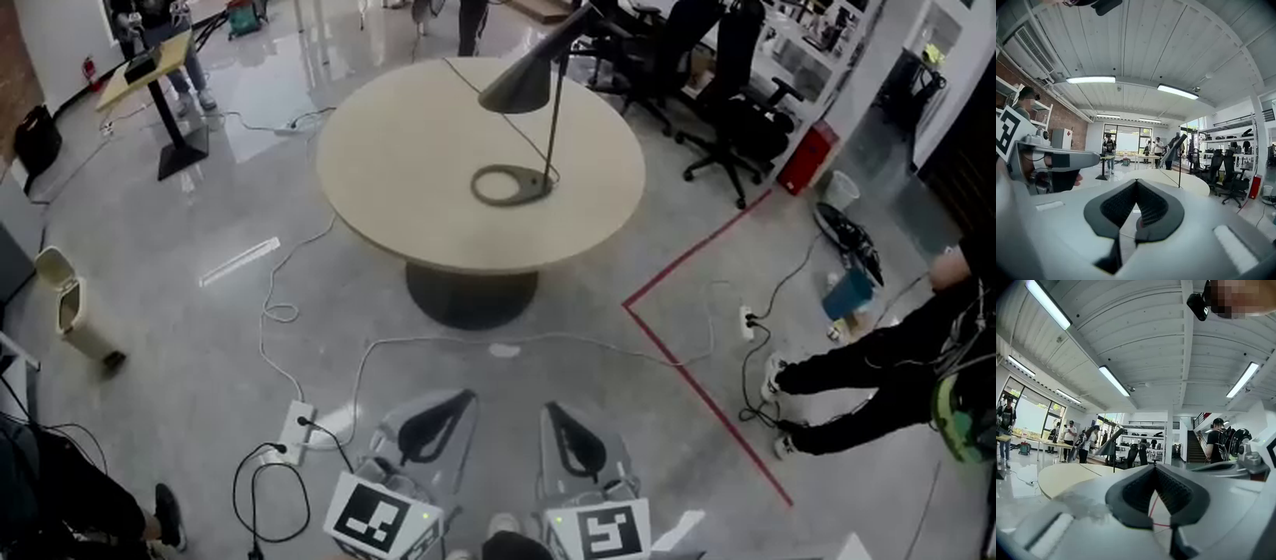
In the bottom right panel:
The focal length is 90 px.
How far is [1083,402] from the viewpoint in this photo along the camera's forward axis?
3566 mm

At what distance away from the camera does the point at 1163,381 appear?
1.887 metres

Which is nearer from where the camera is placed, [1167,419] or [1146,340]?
[1146,340]

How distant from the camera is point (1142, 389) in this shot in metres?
2.348

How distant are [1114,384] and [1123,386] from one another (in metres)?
0.214

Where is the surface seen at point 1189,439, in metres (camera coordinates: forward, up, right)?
(4.210, -1.124, 3.011)

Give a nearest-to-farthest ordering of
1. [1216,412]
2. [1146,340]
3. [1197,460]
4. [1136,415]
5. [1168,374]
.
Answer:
[1146,340] → [1168,374] → [1216,412] → [1197,460] → [1136,415]

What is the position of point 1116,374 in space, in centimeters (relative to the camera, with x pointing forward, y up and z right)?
(192.6, 107.9, -48.5)

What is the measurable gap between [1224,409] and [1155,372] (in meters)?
2.828

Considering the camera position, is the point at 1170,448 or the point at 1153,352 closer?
the point at 1153,352

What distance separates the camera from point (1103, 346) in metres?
1.259

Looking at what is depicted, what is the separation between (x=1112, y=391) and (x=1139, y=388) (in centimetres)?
93.5

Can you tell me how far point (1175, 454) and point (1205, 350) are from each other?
4789 millimetres

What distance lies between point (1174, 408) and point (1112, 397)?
2.288 m

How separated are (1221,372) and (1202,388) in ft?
2.101

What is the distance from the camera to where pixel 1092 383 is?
2.363 m

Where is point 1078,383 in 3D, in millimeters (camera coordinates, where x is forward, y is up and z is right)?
(2402, 1118, -1824)

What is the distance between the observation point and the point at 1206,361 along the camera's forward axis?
3.576ft

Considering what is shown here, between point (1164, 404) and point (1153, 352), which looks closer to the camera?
point (1153, 352)

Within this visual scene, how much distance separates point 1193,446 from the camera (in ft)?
12.825

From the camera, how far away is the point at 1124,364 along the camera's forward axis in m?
1.631

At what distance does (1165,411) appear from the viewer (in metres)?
2.938

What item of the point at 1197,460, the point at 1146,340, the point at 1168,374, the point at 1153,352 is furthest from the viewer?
the point at 1197,460
